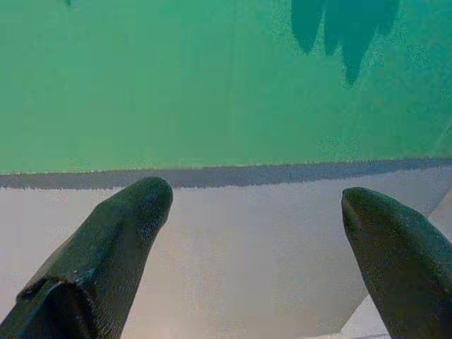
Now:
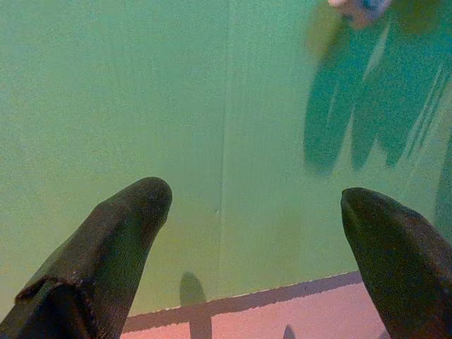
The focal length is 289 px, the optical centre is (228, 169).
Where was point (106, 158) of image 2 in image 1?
[185, 40]
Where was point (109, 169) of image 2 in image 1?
[185, 47]
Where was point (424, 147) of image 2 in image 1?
[393, 59]
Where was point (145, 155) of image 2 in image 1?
[206, 40]
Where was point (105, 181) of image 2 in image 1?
[182, 56]
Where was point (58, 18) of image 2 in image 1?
out of view
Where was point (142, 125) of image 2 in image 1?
[207, 19]
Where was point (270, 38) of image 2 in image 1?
out of view
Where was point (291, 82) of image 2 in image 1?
out of view
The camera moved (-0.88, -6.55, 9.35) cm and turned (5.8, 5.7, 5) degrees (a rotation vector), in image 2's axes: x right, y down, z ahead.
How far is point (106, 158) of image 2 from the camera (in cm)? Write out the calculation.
Match in image 1: (185, 40)
Lens distortion: small
Corrected for the turn = (185, 40) rotated by (-5.8, -5.7, -5) degrees = (148, 77)
Shift in y = 77 - 158 = -81 px
Pixels from centre = 77 - 169 = -92 px
Depth = (focal length × move down - pixels from centre × move ahead) / shift = (289 × (-6.55) - (-92) × 9.35) / (-81) = (-1892.95 - (-860.2)) / (-81) = -1032.75 / (-81) = 12.8 cm
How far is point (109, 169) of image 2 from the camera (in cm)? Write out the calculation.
Match in image 1: (185, 47)
Lens distortion: small
Corrected for the turn = (185, 47) rotated by (-5.8, -5.7, -5) degrees = (148, 83)
Shift in y = 83 - 169 = -86 px
Pixels from centre = 83 - 169 = -86 px
Depth = (focal length × move down - pixels from centre × move ahead) / shift = (289 × (-6.55) - (-86) × 9.35) / (-86) = (-1892.95 - (-804.1)) / (-86) = -1088.85 / (-86) = 12.7 cm
